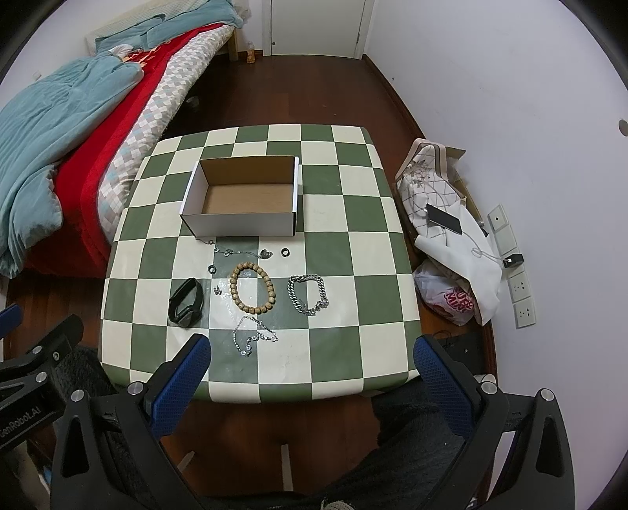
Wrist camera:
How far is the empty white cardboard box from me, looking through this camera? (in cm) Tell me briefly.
Close to 35.1 cm.
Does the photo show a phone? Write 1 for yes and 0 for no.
1
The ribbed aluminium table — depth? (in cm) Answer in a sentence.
I can't tell, because I don't see any ribbed aluminium table.
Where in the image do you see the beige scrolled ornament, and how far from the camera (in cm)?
I can't find the beige scrolled ornament in this picture.
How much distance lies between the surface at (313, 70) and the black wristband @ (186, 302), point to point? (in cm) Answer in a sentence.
They're about 195.6 cm apart.
